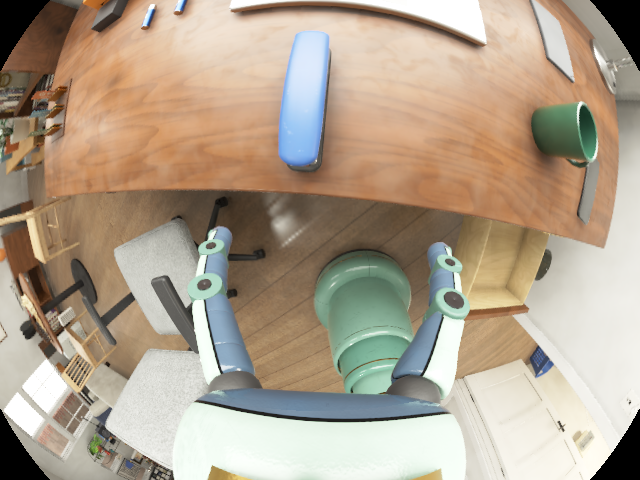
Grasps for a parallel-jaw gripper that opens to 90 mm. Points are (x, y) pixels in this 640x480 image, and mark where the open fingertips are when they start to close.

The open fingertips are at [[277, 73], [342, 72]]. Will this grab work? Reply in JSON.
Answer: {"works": true}

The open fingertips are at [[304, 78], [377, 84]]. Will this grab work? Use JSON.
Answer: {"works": false, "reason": "finger_hits_object"}

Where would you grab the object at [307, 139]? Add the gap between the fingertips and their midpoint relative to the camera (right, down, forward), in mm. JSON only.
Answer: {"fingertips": [[276, 94], [338, 97]], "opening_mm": 58, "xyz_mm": [-12, -134, 171]}

